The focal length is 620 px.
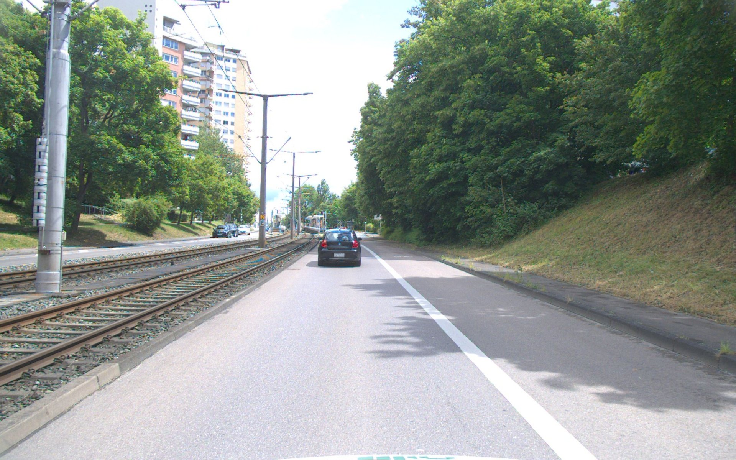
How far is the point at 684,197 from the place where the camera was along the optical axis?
2027 centimetres

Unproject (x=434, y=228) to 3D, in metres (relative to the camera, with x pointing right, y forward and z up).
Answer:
(4.73, 48.23, -0.14)

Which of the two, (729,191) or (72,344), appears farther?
(729,191)

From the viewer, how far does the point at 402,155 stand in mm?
45836

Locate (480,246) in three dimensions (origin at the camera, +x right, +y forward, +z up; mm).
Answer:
(5882, 34052, -1056)

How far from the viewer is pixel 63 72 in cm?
1251

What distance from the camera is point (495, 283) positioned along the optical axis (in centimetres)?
1796

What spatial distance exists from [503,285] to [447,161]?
71.3 feet

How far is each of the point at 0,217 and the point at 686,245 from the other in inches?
1818

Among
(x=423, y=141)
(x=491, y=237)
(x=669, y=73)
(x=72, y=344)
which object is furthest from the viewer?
(x=423, y=141)

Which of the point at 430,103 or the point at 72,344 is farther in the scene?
the point at 430,103

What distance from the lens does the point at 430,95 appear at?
40.2 m

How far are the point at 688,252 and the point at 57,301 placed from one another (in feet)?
46.0

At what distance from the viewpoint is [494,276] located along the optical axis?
18.7 meters

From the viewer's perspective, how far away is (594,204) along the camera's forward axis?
28.2 meters

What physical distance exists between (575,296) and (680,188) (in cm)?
1168

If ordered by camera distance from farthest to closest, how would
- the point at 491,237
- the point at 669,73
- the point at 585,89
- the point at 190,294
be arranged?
1. the point at 491,237
2. the point at 585,89
3. the point at 669,73
4. the point at 190,294

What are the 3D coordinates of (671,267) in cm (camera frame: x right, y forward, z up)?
(684, 1423, -91)

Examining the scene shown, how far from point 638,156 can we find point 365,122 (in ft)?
115

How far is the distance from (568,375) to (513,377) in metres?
0.62

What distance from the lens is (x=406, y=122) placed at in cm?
4056

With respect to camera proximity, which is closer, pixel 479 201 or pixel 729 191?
pixel 729 191

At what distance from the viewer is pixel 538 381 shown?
636 centimetres
